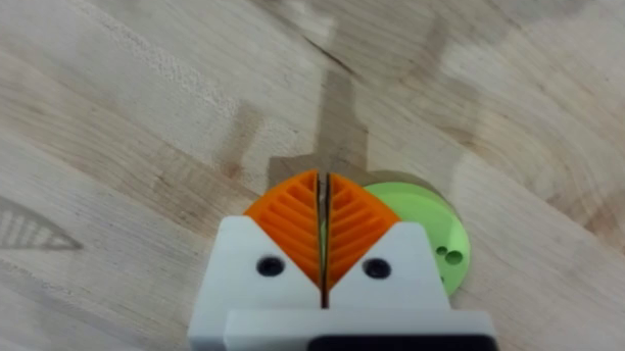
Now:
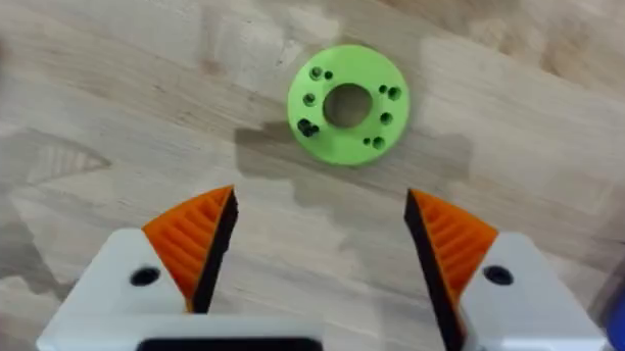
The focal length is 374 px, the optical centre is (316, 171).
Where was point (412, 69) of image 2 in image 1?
[476, 224]
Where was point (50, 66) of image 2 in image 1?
[26, 125]
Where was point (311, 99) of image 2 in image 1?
hidden
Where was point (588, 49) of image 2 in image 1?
out of view
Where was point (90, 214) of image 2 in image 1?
[42, 294]
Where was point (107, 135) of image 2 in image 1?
[84, 215]
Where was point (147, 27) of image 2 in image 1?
[164, 108]
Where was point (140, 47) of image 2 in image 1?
[149, 129]
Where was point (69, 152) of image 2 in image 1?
[30, 224]
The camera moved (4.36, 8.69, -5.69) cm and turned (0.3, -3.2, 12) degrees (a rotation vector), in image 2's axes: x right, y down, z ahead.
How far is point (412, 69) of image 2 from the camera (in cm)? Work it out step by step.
In image 1: (476, 224)
Lens distortion: small
With the camera's turn undone = (476, 224) rotated by (-0.3, 3.2, -12) degrees = (509, 190)
Shift in y = 190 - 69 = 121 px
Pixels from centre = 190 - 171 = 19 px
Depth = (focal length * move down - pixels from centre * move ahead) / shift = (374 * 8.69 - 19 * (-5.69)) / 121 = (3250.06 - (-108.11)) / 121 = 3358.17 / 121 = 27.8 cm
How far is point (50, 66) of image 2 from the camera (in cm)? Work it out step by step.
In image 1: (26, 125)
Lens distortion: small
With the camera's turn undone = (26, 125) rotated by (-0.3, 3.2, -12) degrees = (55, 185)
Shift in y = 185 - 66 = 119 px
Pixels from centre = 185 - 171 = 14 px
Depth = (focal length * move down - pixels from centre * move ahead) / shift = (374 * 8.69 - 14 * (-5.69)) / 119 = (3250.06 - (-79.66)) / 119 = 3329.72 / 119 = 28.0 cm
